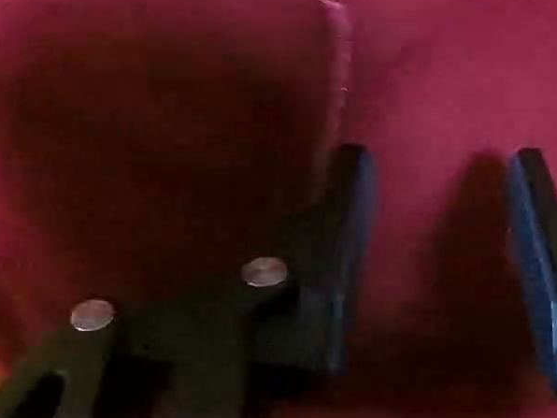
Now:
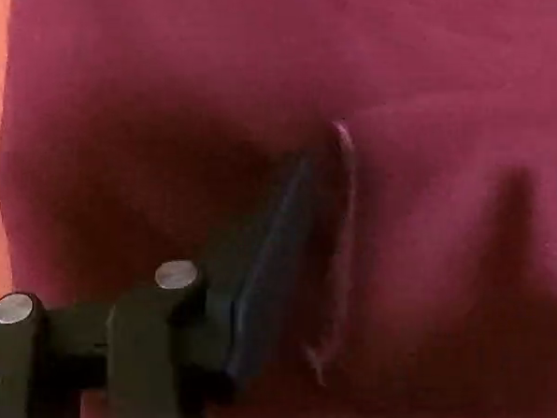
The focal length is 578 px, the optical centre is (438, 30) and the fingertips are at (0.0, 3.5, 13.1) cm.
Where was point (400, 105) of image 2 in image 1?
out of view
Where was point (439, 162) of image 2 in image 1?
[438, 46]
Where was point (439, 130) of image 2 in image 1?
[440, 9]
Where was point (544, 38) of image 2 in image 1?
out of view
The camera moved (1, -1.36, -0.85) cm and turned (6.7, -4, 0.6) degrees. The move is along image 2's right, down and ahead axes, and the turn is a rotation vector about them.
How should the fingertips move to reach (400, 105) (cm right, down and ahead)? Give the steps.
In image 1: out of view, so can't triangulate
Depth by eye ≈ 13.6 cm
Right of the camera = (x − centre x) × depth / focal length = (400 − 438) × 13.6 / 578 = -0.9 cm
Down from the camera = (y − centre y) × depth / focal length = (105 − 30) × 13.6 / 578 = 1.8 cm
From the fingertips = (right, down, depth) − fingertips = (-0.9, 1.8, 13.6) − (0.0, 3.5, 13.1) = (-0.9, -1.7, 0.5) cm
Between the fingers? maybe
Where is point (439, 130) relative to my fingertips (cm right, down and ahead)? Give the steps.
In image 1: (440, 9)
Lens distortion: small
With the camera's turn undone = (440, 9) rotated by (-6.7, 4, -0.6) degrees = (481, 77)
Parallax in y = 77 − 130 = -53 px
Pixels from centre = 77 − 30 = 47 px
Depth = (focal length × move down − pixels from centre × move ahead) / parallax = (578 × (-1.36) − 47 × (-0.85)) / (-53) = (-786.08 − (-39.95)) / (-53) = -746.13 / (-53) = 14.1 cm
Right of the camera = (x − centre x) × depth / focal length = (439 − 438) × 14.1 / 578 = 0.0 cm
Down from the camera = (y − centre y) × depth / focal length = (130 − 30) × 14.1 / 578 = 2.4 cm
From the fingertips = (right, down, depth) − fingertips = (0.0, 2.4, 14.1) − (0.0, 3.5, 13.1) = (0.0, -1.1, 1.0) cm
Between the fingers? maybe
